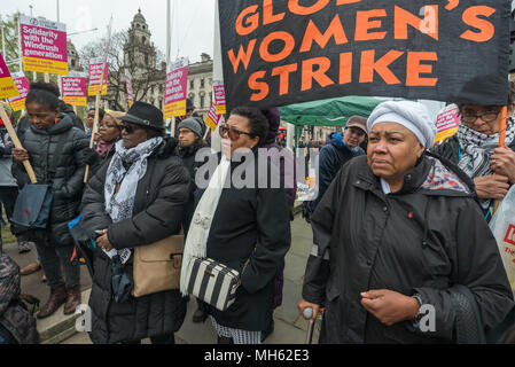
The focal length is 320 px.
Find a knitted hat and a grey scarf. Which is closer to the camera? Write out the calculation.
Knitted hat: pixel (406, 119), depth ≈ 121.3 cm
Grey scarf: pixel (126, 180), depth ≈ 169.0 cm
Compare the depths: 121.3 < 169.0
Closer to the camera: knitted hat
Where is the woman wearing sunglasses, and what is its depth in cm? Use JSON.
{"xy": [131, 224], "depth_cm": 159.2}
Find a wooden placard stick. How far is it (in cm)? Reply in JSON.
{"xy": [501, 146], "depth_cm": 135.7}
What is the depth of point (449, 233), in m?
1.138
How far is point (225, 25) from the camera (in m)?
1.719
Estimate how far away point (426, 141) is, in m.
1.244
